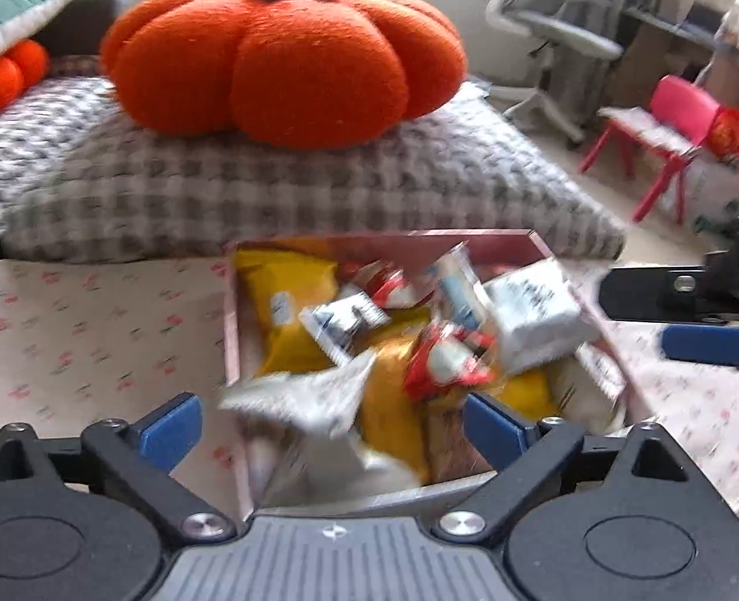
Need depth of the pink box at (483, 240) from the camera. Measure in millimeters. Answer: 348 mm
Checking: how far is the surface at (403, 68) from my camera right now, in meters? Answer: 0.32 m
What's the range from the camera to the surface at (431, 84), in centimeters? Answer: 34 cm
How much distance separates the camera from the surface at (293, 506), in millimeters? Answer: 176 mm
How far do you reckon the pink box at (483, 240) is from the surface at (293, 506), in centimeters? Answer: 26 cm
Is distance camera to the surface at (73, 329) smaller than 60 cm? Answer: Yes
